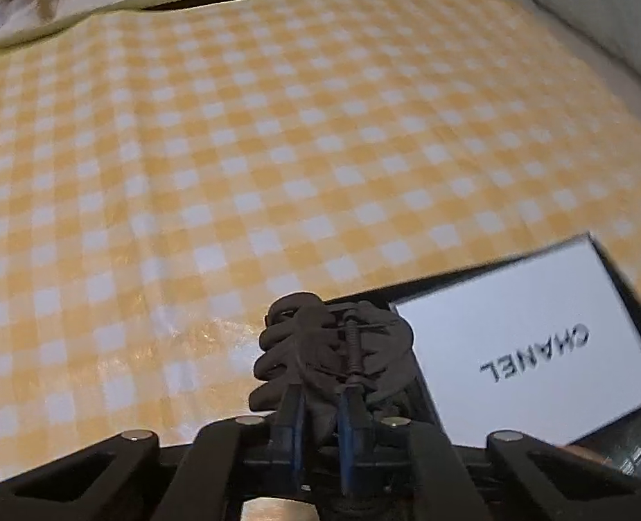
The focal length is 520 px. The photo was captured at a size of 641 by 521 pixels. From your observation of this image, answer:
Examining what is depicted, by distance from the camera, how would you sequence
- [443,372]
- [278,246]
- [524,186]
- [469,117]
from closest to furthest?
[443,372] → [278,246] → [524,186] → [469,117]

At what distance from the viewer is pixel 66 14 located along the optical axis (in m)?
0.503

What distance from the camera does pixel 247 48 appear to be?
48.2 centimetres

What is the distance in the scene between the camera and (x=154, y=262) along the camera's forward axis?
1.066 ft

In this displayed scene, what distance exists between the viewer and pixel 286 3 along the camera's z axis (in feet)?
1.761

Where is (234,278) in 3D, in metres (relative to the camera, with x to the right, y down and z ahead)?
(-0.054, 0.011, 0.321)

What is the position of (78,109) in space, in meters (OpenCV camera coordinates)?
(-0.218, -0.138, 0.415)

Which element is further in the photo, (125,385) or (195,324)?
(195,324)

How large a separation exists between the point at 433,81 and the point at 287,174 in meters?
0.185

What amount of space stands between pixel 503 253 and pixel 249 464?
11.19 inches

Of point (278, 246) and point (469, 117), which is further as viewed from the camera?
point (469, 117)

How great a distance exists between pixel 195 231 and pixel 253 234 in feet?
0.133

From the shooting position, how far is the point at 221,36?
496mm

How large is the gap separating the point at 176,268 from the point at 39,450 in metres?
0.143

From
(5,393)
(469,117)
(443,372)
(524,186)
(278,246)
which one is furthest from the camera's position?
(469,117)

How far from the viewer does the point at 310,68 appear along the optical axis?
1.519ft

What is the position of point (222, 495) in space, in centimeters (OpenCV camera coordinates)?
(-1.5, 3.6, 7.3)

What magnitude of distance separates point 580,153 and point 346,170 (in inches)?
8.44

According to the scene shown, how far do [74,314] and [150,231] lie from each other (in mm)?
78

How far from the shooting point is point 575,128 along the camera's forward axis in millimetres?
433

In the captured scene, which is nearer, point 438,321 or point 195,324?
point 438,321

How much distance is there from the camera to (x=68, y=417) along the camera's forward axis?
254 millimetres

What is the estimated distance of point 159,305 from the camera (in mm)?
305
